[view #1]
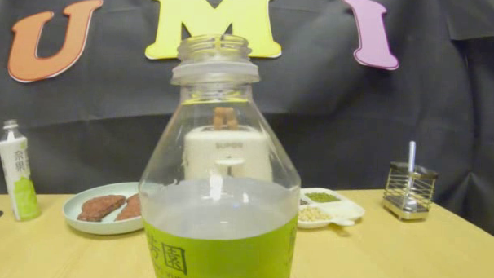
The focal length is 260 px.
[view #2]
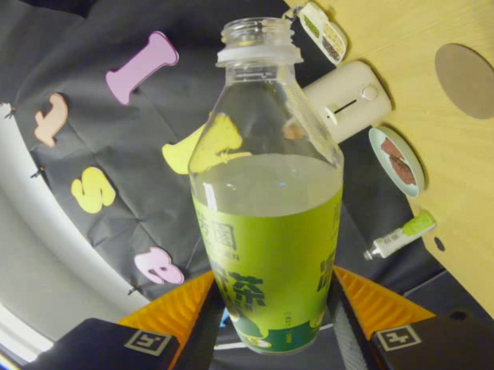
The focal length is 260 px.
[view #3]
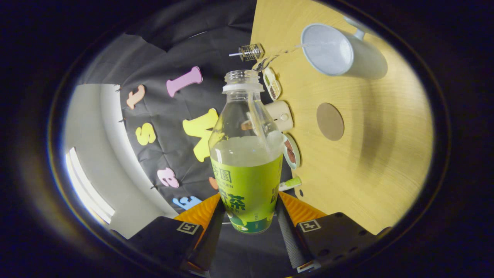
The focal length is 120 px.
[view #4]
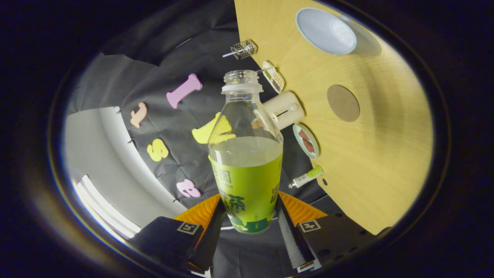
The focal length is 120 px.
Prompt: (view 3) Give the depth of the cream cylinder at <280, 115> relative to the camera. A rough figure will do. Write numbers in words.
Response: Forty-five centimetres.

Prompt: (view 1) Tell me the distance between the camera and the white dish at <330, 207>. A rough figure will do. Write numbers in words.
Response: Forty-three centimetres.

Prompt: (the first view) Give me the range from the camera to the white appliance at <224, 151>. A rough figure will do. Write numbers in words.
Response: Nine centimetres.

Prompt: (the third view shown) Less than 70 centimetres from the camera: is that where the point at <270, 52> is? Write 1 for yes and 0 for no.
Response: 1

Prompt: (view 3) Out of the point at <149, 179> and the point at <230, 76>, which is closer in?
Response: The point at <230, 76>.

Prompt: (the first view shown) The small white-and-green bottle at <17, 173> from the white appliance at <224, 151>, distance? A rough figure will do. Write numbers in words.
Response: Forty-six centimetres.

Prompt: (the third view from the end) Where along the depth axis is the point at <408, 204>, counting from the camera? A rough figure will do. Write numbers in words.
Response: Seventy-three centimetres.

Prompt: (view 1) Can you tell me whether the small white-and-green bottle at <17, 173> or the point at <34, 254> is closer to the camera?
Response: The point at <34, 254>.

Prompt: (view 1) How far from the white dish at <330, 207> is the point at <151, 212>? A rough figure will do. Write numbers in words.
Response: Forty-one centimetres.

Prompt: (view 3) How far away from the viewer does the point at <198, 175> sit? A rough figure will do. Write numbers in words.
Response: Ninety-three centimetres.

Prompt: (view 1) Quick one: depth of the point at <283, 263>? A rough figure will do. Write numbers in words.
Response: Nine centimetres.

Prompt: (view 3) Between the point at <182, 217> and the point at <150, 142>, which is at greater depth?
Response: The point at <150, 142>.

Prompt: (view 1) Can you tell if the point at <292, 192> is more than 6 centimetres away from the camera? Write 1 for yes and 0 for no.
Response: 1

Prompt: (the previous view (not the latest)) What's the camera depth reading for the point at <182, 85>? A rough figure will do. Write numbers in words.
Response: Sixty-nine centimetres.

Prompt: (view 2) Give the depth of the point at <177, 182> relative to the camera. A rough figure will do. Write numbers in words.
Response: Ninety-one centimetres.

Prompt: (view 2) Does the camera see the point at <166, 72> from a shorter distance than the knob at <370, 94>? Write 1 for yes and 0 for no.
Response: 0

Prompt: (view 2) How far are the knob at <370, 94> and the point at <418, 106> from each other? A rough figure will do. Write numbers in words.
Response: Ten centimetres.

